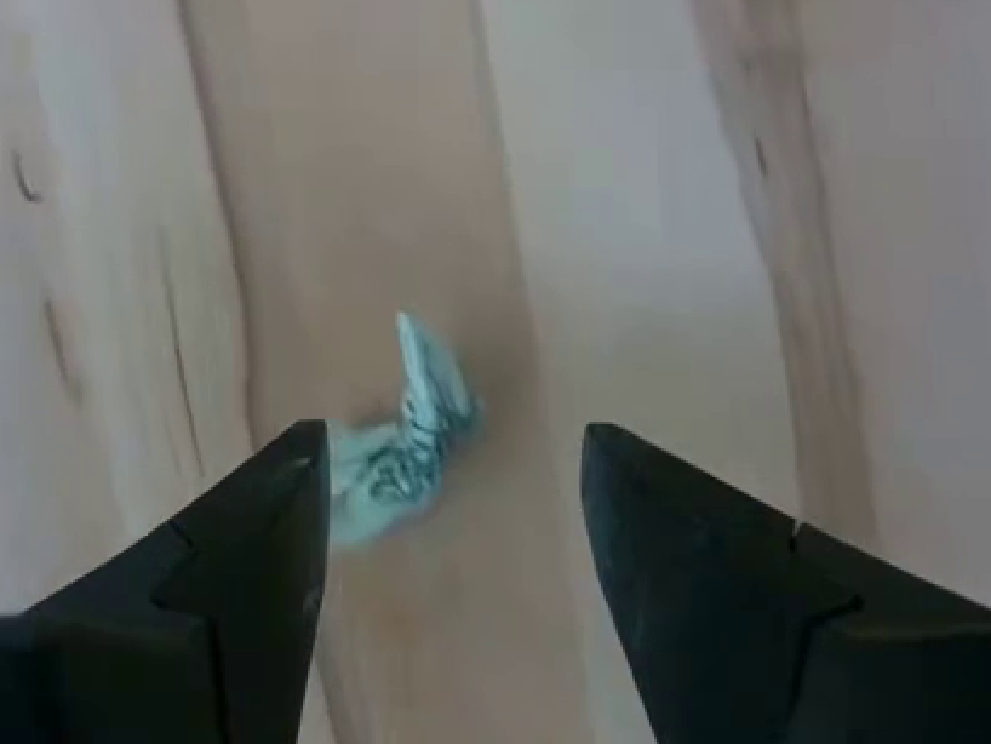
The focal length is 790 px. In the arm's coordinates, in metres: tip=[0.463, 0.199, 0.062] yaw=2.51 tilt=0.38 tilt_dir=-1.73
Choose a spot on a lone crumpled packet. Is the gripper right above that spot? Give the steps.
Lone crumpled packet: at (417, 415)
Spot straight below the gripper: (478, 422)
Gap right in the picture ≈ -0.009 m
Gap up in the picture ≈ 0.002 m
Picture right, in the arm's axes = (cos(yaw), sin(yaw)) = (cos(2.51), sin(2.51)) = (-0.807, 0.590)
Picture up, in the arm's axes = (-sin(yaw), cos(yaw)) = (-0.590, -0.807)
Move = gap right × picture right + gap up × picture up = -0.009 × (-0.807, 0.590) + 0.002 × (-0.590, -0.807) = (0.006, -0.007) m
Goal = tip + move = (0.463, 0.199) + (0.006, -0.007) = (0.469, 0.192) m
Length of the move = √(0.006² + (-0.007)²) = 0.009 m
Lined up (within 0.02 m)? 0.009 < 0.02, so yes
